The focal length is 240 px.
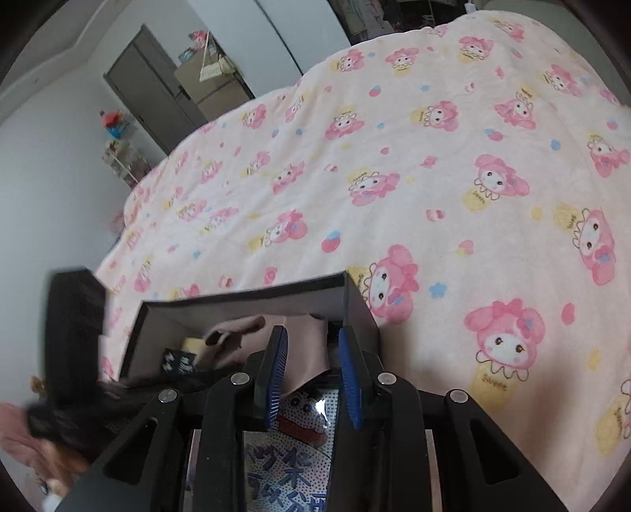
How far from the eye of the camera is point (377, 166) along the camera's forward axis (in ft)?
1.19

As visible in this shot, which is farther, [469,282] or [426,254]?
[426,254]

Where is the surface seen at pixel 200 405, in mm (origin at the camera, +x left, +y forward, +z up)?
(39, 68, -47)

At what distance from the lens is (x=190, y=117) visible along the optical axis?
193.6 centimetres

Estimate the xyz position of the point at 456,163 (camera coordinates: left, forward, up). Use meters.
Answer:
(-0.203, 0.275, 0.149)

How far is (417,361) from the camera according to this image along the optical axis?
18.7 centimetres

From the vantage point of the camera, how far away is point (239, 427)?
0.06 metres

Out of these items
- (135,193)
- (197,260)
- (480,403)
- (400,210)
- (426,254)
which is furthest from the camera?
(135,193)

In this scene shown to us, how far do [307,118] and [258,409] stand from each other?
23.32 inches

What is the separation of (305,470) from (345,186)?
1.235 ft

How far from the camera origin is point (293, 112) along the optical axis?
1.730 feet

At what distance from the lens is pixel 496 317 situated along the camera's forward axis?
16.3 centimetres

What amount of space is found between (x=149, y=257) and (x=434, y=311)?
0.59 m

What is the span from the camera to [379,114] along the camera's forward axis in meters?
0.41

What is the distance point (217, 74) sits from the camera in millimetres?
1157

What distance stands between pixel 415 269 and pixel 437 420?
0.19 m

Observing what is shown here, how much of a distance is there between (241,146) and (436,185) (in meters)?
0.55

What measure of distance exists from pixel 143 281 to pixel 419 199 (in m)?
0.58

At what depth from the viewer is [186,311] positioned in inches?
10.15

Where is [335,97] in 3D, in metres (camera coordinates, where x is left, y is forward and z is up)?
(-0.055, 0.467, 0.403)

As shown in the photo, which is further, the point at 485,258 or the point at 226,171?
the point at 226,171

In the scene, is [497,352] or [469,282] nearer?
[497,352]

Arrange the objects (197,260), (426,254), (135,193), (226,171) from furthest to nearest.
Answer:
(135,193) > (226,171) > (197,260) > (426,254)
